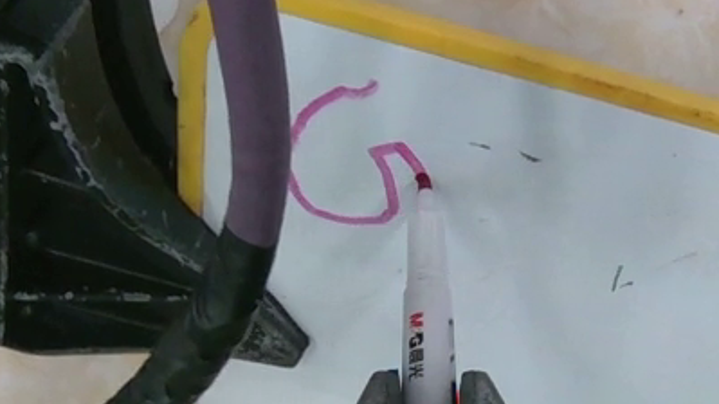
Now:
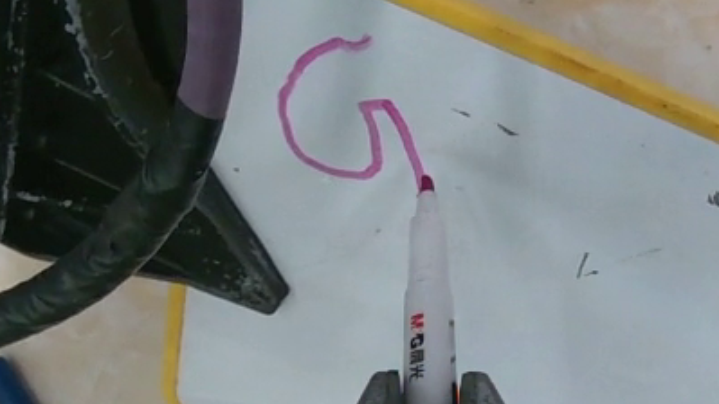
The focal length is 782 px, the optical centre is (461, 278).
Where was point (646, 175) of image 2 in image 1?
[677, 185]
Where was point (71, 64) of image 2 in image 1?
[55, 156]
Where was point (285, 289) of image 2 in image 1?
[306, 341]
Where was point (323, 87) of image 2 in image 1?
[329, 138]
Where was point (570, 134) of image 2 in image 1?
[595, 154]
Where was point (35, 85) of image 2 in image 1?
[20, 189]
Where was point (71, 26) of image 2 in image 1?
[56, 123]
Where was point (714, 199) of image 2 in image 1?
out of view
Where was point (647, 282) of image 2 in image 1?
[685, 286]
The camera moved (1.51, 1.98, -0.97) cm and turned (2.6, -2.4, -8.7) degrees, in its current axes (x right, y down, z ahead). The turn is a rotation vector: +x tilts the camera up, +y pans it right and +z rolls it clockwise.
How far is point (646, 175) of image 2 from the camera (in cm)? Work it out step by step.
In image 1: (677, 185)
Lens distortion: small
Without the rotation = (677, 185) rotated by (-2.6, 2.4, 8.7) degrees = (721, 256)
Parallax in y = 256 - 175 = 81 px
Pixels from centre = 256 - 278 = -22 px
Depth = (focal length * move down - pixels from centre * move ahead) / parallax = (782 * 1.98 - (-22) * (-0.97)) / 81 = (1548.36 - 21.34) / 81 = 1527.02 / 81 = 18.9 cm
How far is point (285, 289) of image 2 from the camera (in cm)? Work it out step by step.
In image 1: (306, 341)
Lens distortion: small
Without the rotation = (306, 341) rotated by (-2.6, 2.4, 8.7) degrees = (329, 354)
Parallax in y = 354 - 289 = 65 px
Pixels from centre = 354 - 278 = 76 px
Depth = (focal length * move down - pixels from centre * move ahead) / parallax = (782 * 1.98 - 76 * (-0.97)) / 65 = (1548.36 - (-73.72)) / 65 = 1622.08 / 65 = 25.0 cm
